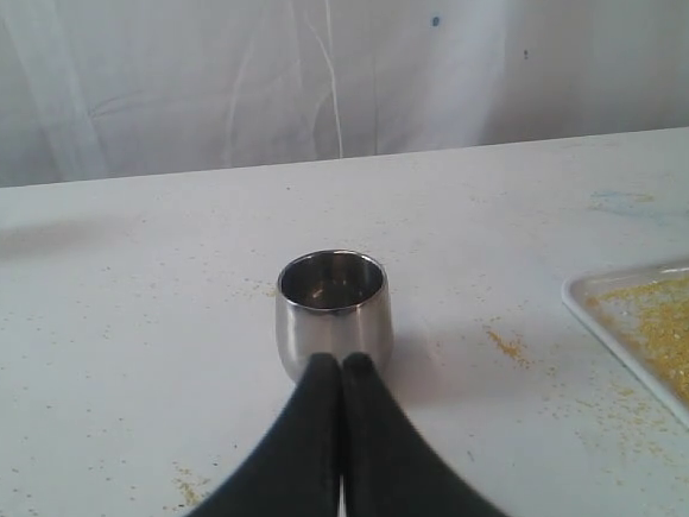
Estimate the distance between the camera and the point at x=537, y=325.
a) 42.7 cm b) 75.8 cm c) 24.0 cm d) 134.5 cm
a) 42.7 cm
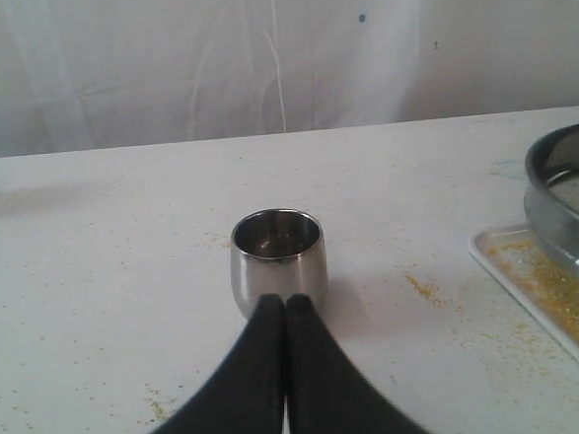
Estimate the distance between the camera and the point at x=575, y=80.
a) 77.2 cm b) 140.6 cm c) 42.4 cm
a) 77.2 cm
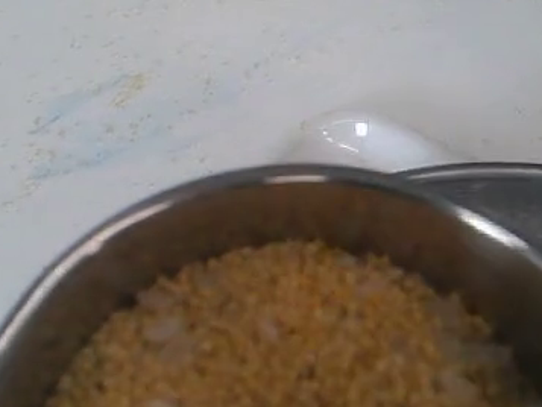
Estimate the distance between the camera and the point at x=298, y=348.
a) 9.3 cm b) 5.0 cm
a) 9.3 cm
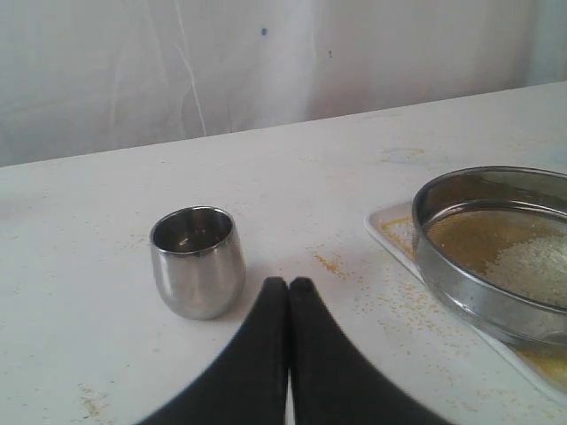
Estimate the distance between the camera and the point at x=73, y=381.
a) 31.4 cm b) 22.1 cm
a) 31.4 cm
